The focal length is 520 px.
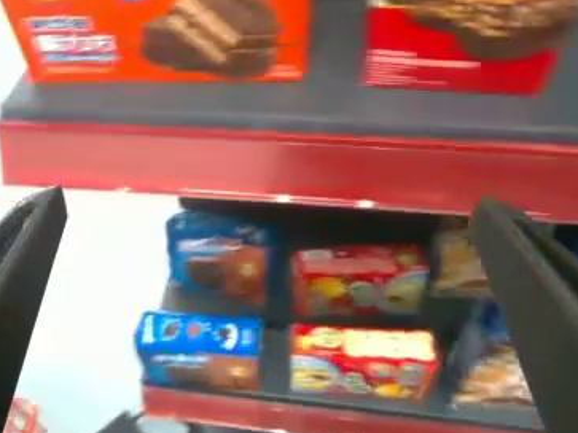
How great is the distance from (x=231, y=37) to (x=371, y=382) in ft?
1.34

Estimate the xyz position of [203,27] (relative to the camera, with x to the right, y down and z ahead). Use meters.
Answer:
(-0.046, -0.102, 0.285)

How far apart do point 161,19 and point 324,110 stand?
0.327ft

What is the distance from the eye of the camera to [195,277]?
65.7 centimetres

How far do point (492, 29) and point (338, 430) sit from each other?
0.47m

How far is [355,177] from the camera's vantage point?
29.1 cm

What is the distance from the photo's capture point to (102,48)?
0.30 metres

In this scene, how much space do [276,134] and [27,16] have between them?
0.15 meters

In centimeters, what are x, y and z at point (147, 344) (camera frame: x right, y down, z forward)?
(-14.8, 13.4, 54.1)

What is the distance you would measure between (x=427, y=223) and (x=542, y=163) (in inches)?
14.78

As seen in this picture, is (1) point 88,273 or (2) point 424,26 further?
(1) point 88,273

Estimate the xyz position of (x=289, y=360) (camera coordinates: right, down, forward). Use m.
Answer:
(0.000, 0.164, 0.606)

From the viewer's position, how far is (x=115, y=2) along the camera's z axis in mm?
277

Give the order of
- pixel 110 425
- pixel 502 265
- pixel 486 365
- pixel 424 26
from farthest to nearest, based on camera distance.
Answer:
pixel 110 425 → pixel 486 365 → pixel 424 26 → pixel 502 265

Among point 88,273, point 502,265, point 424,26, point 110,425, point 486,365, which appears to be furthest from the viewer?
point 88,273

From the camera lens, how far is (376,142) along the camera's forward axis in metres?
0.28

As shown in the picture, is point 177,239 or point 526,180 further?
point 177,239

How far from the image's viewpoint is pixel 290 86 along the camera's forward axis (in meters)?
0.31

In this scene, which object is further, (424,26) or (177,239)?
(177,239)

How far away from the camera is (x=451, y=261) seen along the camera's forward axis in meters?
0.62

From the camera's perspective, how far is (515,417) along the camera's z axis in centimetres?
57.7

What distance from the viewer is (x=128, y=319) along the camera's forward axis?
119.0 cm

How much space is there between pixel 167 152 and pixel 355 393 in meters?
0.40
